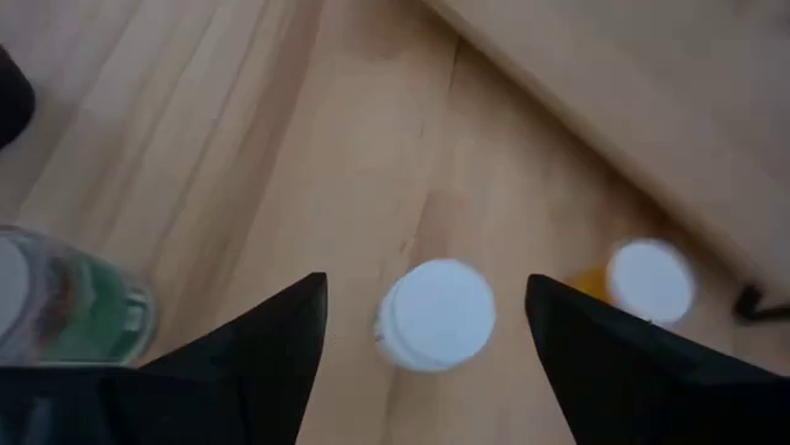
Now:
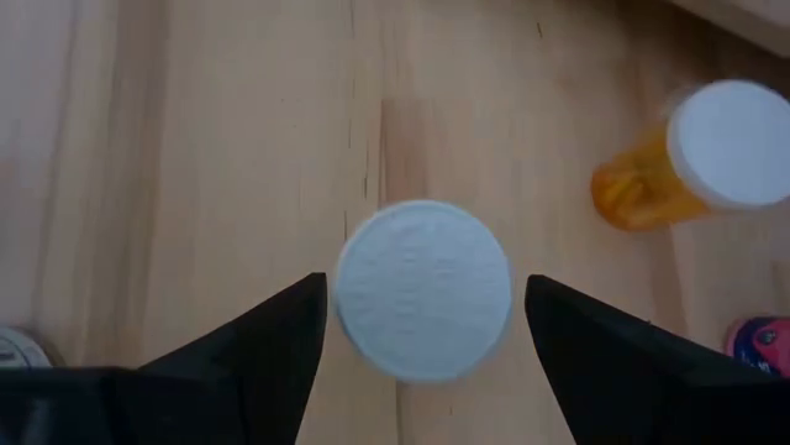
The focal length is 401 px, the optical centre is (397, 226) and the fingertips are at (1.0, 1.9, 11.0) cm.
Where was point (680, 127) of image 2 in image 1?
[615, 265]
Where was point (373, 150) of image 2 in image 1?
[415, 223]
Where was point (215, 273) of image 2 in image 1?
[284, 278]
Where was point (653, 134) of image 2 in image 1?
[602, 263]
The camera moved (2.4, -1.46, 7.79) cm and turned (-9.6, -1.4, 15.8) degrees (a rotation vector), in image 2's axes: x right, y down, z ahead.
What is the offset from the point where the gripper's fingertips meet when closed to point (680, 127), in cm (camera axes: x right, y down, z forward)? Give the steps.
Match in image 1: (615, 265)
Lens distortion: small
Corrected for the turn = (615, 265) rotated by (9.6, 1.4, -15.8) degrees = (623, 135)
Disparity in x = 623 - 680 = -57 px
Pixels from centre = 623 - 397 = 226 px
Depth = (focal length * move right - pixels from centre * move ahead) / disparity = (401 * 2.4 - 226 * 7.79) / (-57) = (962.4 - 1760.54) / (-57) = -798.14 / (-57) = 14.0 cm
Right of the camera = (x - centre x) * depth / focal length = (680 - 397) * 14.0 / 401 = 9.9 cm
Down from the camera = (y - centre y) * depth / focal length = (127 - 226) * 14.0 / 401 = -3.5 cm
Offset = (right, down, depth) - fingertips = (9.9, -3.5, 14.0) - (1.0, 1.9, 11.0) = (8.9, -5.4, 3.0) cm
Would the fingertips close on that exact spot? no
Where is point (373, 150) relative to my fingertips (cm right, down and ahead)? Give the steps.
Match in image 1: (415, 223)
Lens distortion: small
Corrected for the turn = (415, 223) rotated by (9.6, 1.4, -15.8) degrees = (414, 150)
Disparity in x = 414 - 373 = 41 px
Pixels from centre = 414 - 397 = 17 px
Depth = (focal length * move right - pixels from centre * move ahead) / disparity = (401 * 2.4 - 17 * 7.79) / 41 = (962.4 - 132.43) / 41 = 829.97 / 41 = 20.2 cm
Right of the camera = (x - centre x) * depth / focal length = (373 - 397) * 20.2 / 401 = -1.2 cm
Down from the camera = (y - centre y) * depth / focal length = (150 - 226) * 20.2 / 401 = -3.8 cm
Offset = (right, down, depth) - fingertips = (-1.2, -3.8, 20.2) - (1.0, 1.9, 11.0) = (-2.2, -5.7, 9.2) cm
Would the fingertips close on that exact spot? no
